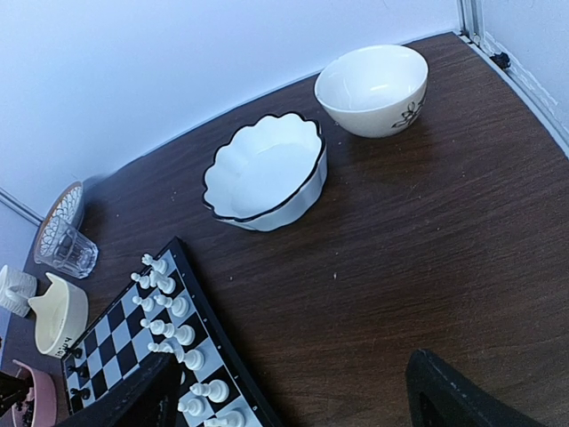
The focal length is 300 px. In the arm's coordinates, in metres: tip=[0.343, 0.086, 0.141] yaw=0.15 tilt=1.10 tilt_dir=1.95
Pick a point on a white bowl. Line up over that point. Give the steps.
White bowl: at (372, 89)
Going straight down, the gripper lands at: (371, 384)
Gap right in the picture ≈ 0.058 m
Gap up in the picture ≈ 0.284 m
Picture right, in the arm's axes = (cos(yaw), sin(yaw)) = (cos(0.15), sin(0.15)) = (0.989, 0.149)
Picture up, in the arm's axes = (-sin(yaw), cos(yaw)) = (-0.149, 0.989)
Move = gap right · picture right + gap up · picture up = 0.058 · (0.989, 0.149) + 0.284 · (-0.149, 0.989) = (0.015, 0.290) m
New position = tip + move = (0.343, 0.086) + (0.015, 0.290) = (0.358, 0.376) m
Distance to move = √(0.015² + 0.290²) = 0.290 m
Already lined up (within 0.02 m)? 0.290 ≥ 0.02, so no
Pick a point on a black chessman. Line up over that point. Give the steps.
Black chessman: at (85, 393)
Going straight down, the gripper lands at: (371, 384)
Gap right in the picture ≈ -0.329 m
Gap up in the picture ≈ -0.030 m
Picture right, in the arm's axes = (cos(yaw), sin(yaw)) = (cos(0.15), sin(0.15)) = (0.989, 0.149)
Picture up, in the arm's axes = (-sin(yaw), cos(yaw)) = (-0.149, 0.989)
Move = gap right · picture right + gap up · picture up = -0.329 · (0.989, 0.149) + (-0.030) · (-0.149, 0.989) = (-0.321, -0.079) m
New position = tip + move = (0.343, 0.086) + (-0.321, -0.079) = (0.022, 0.007) m
Distance to move = √((-0.321)² + (-0.079)²) = 0.331 m
Already lined up (within 0.02 m)? 0.331 ≥ 0.02, so no
